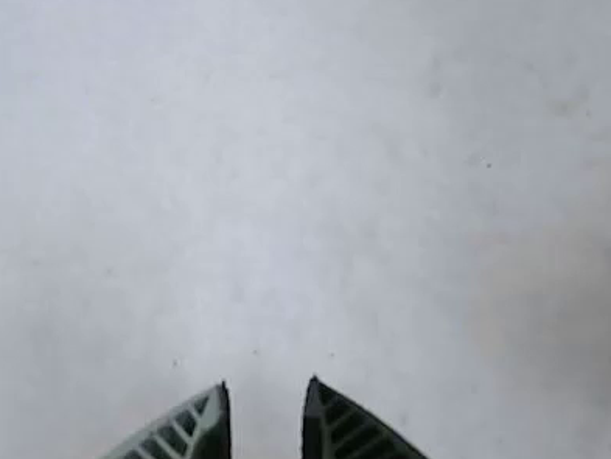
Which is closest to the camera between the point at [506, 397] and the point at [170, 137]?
The point at [506, 397].

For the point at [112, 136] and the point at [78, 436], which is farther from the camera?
The point at [112, 136].

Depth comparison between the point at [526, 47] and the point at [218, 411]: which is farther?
The point at [526, 47].

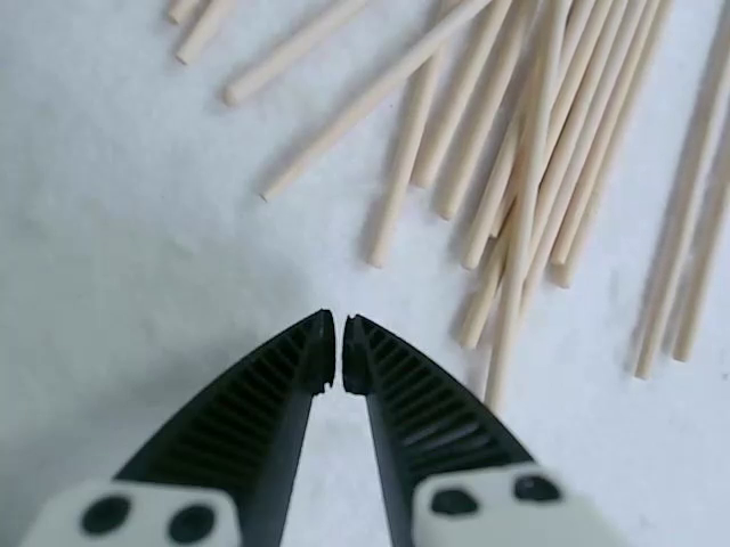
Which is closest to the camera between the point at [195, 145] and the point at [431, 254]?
The point at [195, 145].

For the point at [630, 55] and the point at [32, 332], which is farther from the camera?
The point at [630, 55].

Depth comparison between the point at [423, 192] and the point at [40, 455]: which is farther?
The point at [423, 192].

